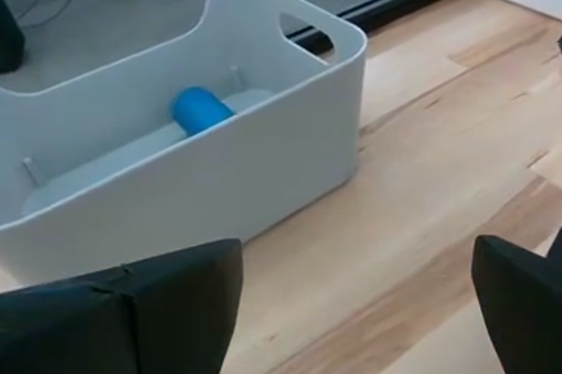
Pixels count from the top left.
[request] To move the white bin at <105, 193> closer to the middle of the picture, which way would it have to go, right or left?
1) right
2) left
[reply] 1)
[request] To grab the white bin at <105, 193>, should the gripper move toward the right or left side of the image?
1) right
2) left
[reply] 2)
